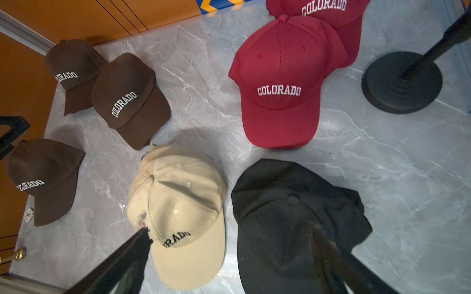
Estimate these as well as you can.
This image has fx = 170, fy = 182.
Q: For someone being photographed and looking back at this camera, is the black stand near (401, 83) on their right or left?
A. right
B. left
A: B
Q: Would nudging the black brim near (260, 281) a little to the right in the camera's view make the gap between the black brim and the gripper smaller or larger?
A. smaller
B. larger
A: B
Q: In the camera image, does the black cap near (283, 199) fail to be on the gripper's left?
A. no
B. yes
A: B
